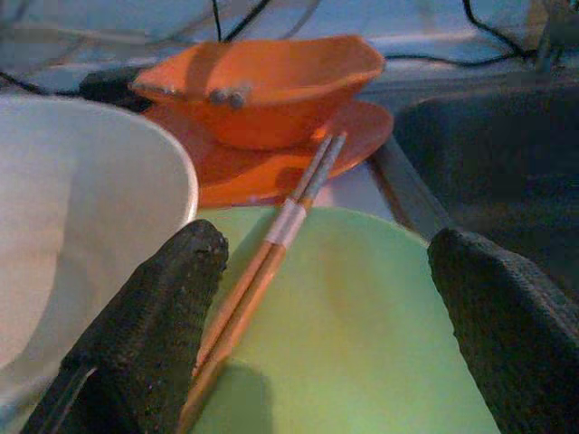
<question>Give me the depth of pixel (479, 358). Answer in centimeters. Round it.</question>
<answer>8 centimeters</answer>
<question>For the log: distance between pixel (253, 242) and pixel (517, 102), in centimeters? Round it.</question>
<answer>37 centimeters</answer>
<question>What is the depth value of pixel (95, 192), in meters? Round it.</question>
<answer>0.16 meters</answer>
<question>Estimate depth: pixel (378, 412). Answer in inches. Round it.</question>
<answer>5 inches</answer>
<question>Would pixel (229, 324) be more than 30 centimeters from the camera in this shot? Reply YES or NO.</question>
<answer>NO</answer>
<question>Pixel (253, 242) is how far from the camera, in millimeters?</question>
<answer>183 millimeters</answer>
